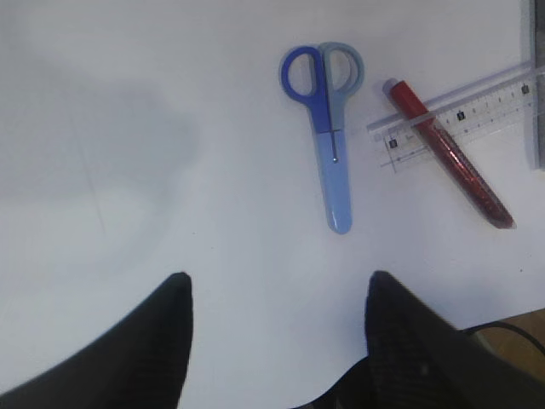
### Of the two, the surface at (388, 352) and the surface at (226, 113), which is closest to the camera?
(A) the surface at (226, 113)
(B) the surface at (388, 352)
(B) the surface at (388, 352)

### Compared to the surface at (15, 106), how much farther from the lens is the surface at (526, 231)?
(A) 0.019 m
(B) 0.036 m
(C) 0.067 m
(C) 0.067 m

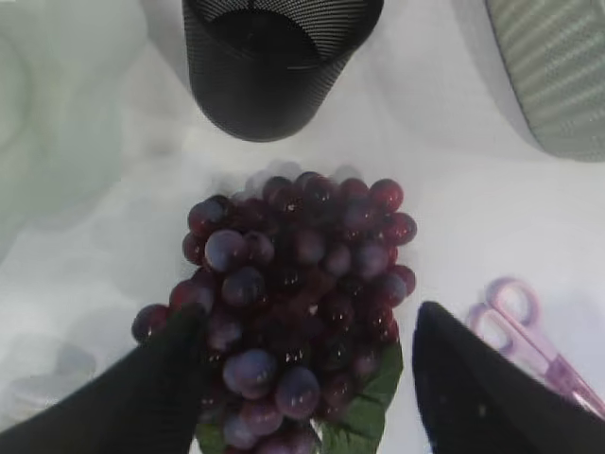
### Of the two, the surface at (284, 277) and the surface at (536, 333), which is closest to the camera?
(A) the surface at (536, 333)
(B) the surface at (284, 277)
(B) the surface at (284, 277)

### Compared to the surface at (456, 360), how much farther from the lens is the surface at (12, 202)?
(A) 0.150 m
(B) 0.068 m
(A) 0.150 m

